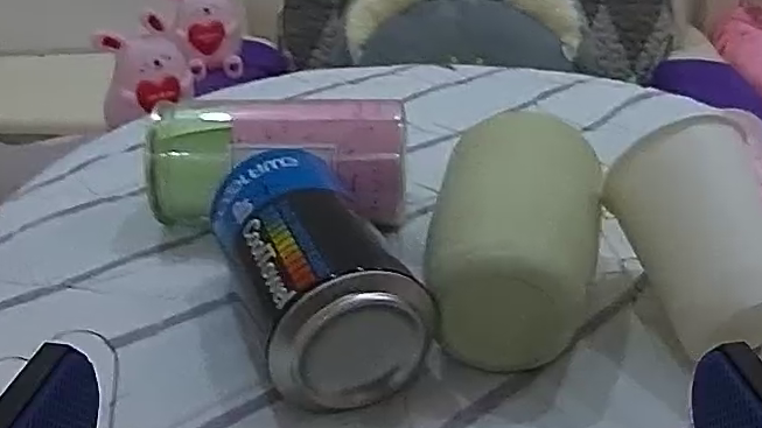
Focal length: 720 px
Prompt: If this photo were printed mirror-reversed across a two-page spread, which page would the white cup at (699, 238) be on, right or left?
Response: left

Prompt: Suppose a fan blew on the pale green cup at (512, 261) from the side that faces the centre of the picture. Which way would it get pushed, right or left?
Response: right

